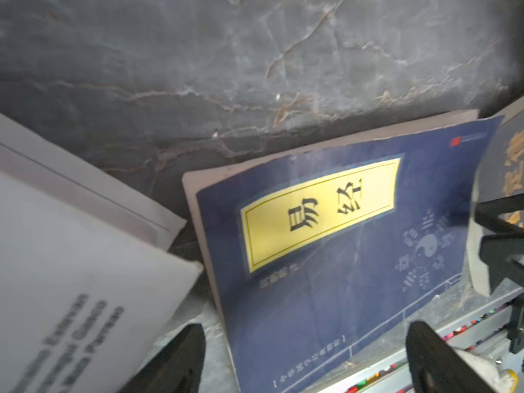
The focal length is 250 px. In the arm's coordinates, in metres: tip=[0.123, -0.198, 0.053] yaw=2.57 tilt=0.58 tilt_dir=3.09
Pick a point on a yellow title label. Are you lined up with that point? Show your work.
Yellow title label: pixel (301, 213)
Going straight down, the gripper lands at: (265, 298)
Offset right in the image: about 0.019 m
Offset up in the image: about 0.037 m
Image right, in the arm's axes = (cos(yaw), sin(yaw)) = (cos(2.57), sin(2.57)) = (-0.841, 0.541)
Image up, in the arm's axes = (-sin(yaw), cos(yaw)) = (-0.541, -0.841)
Move = offset right * image right + offset up * image up = 0.019 * (-0.841, 0.541) + 0.037 * (-0.541, -0.841) = (-0.036, -0.021) m
New position = tip + move = (0.123, -0.198) + (-0.036, -0.021) = (0.087, -0.219) m
Distance to move = sqrt((-0.036)^2 + (-0.021)^2) = 0.042 m
Lined up (within 0.02 m)? 0.042 >= 0.02, so no
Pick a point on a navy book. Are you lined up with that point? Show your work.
Navy book: pixel (331, 225)
Going straight down, the gripper lands at: (265, 298)
Offset right in the image: about 0.038 m
Offset up in the image: about 0.028 m
Image right, in the arm's axes = (cos(yaw), sin(yaw)) = (cos(2.57), sin(2.57)) = (-0.841, 0.541)
Image up, in the arm's axes = (-sin(yaw), cos(yaw)) = (-0.541, -0.841)
Move = offset right * image right + offset up * image up = 0.038 * (-0.841, 0.541) + 0.028 * (-0.541, -0.841) = (-0.047, -0.003) m
New position = tip + move = (0.123, -0.198) + (-0.047, -0.003) = (0.076, -0.201) m
Distance to move = sqrt((-0.047)^2 + (-0.003)^2) = 0.047 m
Lined up (within 0.02 m)? 0.047 >= 0.02, so no
